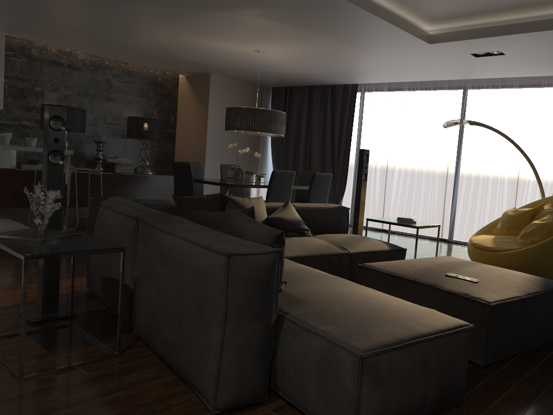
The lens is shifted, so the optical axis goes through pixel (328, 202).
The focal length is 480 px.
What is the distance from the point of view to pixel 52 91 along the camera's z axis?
7.24 m

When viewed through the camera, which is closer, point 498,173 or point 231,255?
point 231,255

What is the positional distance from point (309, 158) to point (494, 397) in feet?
23.4

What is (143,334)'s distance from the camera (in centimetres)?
248

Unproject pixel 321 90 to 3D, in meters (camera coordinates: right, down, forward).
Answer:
(-0.14, -2.09, 8.83)

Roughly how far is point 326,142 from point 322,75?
1.48m

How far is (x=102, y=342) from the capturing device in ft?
8.32

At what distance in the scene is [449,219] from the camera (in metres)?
7.65

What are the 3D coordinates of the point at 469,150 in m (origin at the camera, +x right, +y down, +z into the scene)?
(2.22, -0.82, 7.50)

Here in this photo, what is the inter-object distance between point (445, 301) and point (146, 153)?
673cm

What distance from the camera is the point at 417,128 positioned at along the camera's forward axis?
26.2 feet

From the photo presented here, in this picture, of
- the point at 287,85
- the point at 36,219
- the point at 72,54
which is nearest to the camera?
the point at 36,219

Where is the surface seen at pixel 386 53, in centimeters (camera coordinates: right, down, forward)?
(72, -184, 585)

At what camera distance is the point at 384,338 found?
1.85m

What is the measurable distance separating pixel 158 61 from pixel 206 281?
6581 millimetres

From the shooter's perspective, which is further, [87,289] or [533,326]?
[87,289]

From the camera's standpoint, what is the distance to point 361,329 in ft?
6.28

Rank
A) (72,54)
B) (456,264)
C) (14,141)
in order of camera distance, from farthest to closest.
(72,54), (14,141), (456,264)

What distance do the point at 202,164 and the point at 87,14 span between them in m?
3.48

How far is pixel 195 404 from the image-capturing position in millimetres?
2009

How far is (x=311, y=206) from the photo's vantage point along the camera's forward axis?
4559mm

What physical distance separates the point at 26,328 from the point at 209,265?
4.86 ft
